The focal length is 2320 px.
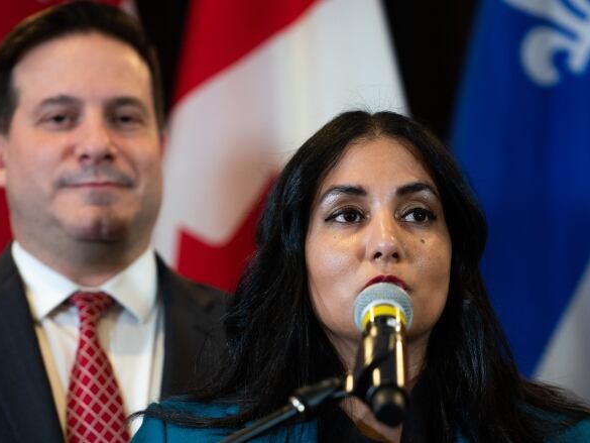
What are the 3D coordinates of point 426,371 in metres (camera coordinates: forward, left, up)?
(4.11, -0.23, -0.27)

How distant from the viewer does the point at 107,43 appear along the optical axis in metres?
5.56

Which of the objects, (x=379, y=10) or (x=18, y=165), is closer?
(x=18, y=165)

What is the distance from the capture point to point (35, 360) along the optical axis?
15.8ft

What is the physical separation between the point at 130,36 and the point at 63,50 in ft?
0.75

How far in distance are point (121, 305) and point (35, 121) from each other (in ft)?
1.58

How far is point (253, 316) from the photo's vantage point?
419 centimetres

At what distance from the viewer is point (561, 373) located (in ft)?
21.0

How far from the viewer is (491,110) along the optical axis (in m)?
6.63

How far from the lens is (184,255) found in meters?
6.52

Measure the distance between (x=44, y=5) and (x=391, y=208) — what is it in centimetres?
304

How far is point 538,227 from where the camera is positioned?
6492mm

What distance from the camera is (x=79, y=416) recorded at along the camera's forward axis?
480 cm

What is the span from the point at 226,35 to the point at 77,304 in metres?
1.79

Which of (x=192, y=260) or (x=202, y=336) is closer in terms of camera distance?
(x=202, y=336)

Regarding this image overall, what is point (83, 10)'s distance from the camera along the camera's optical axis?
5.63 metres

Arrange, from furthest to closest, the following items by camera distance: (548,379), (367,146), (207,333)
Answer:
1. (548,379)
2. (207,333)
3. (367,146)

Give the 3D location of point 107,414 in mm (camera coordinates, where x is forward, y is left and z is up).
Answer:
(4825, 390, -401)

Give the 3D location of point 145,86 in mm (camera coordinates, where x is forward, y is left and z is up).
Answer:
(5583, 359, 325)

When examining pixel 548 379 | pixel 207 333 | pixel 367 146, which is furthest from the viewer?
pixel 548 379

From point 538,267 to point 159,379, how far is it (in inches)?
68.4

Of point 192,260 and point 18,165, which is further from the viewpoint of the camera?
point 192,260

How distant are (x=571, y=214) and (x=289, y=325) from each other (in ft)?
8.36
